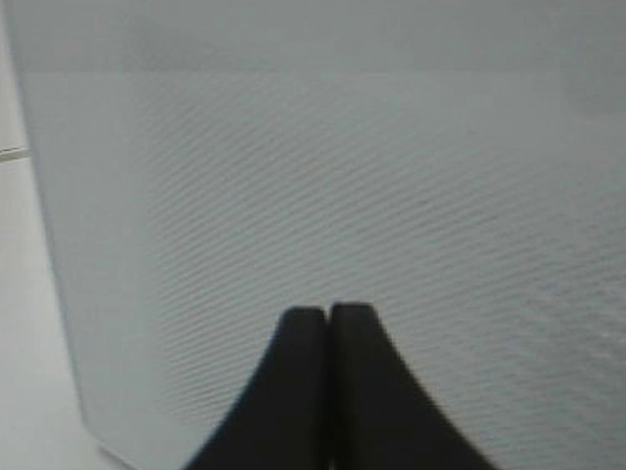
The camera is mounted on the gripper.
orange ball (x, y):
not found
depth to the point at (605, 384):
0.186 m
range to the point at (508, 97):
0.160 m
door position in the image:
(467, 183)
